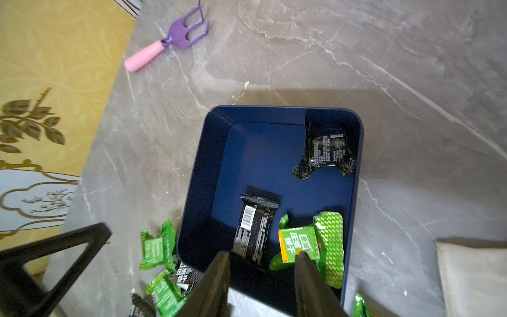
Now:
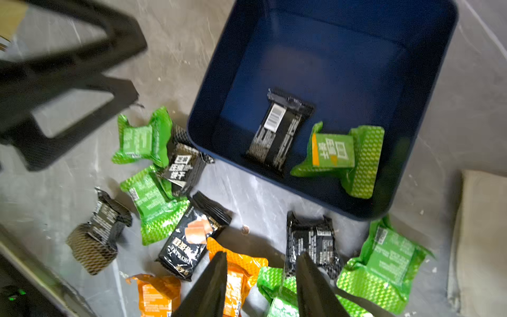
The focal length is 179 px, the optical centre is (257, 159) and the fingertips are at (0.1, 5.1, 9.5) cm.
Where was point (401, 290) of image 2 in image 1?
out of view
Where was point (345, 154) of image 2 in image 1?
[309, 246]
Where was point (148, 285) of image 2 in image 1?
out of view
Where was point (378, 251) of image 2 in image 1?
out of view
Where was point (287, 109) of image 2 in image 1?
[257, 208]
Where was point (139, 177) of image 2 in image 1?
[157, 281]
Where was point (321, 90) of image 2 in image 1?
[283, 182]
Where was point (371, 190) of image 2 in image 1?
[341, 278]
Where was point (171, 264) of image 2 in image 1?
out of view
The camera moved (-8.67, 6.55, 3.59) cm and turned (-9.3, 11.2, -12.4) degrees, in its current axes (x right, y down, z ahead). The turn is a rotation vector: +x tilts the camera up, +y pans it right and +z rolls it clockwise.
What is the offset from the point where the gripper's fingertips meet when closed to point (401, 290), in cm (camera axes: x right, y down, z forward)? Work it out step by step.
Match in image 1: out of view, so can't triangulate
Estimated depth ≈ 16.6 cm
Right of the camera ≈ 13.4 cm
Down from the camera ≈ 11.4 cm
Offset = (right, down, depth) - fingertips = (13.4, 11.4, 16.6) - (0.1, 5.1, 9.5) = (13.3, 6.3, 7.1) cm
Between the fingers? no
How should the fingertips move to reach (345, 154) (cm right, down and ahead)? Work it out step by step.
Match in image 1: (309, 246)
Lens distortion: small
Corrected for the turn = (309, 246) rotated by (9.3, -11.2, 12.4) degrees = (256, 215)
Parallax in x = 256 - 345 = -89 px
Pixels from centre = 256 - 257 = -1 px
Depth = (focal length × move right - pixels from centre × move ahead) / parallax = (179 × (-8.67) - (-1) × 3.59) / (-89) = (-1551.93 - (-3.59)) / (-89) = -1548.34 / (-89) = 17.4 cm
Right of the camera = (x - centre x) × depth / focal length = (345 - 257) × 17.4 / 179 = 8.6 cm
Down from the camera = (y - centre y) × depth / focal length = (154 - 159) × 17.4 / 179 = -0.5 cm
Offset = (right, down, depth) - fingertips = (8.6, -0.5, 17.4) - (0.1, 5.1, 9.5) = (8.5, -5.6, 7.9) cm
Between the fingers? no
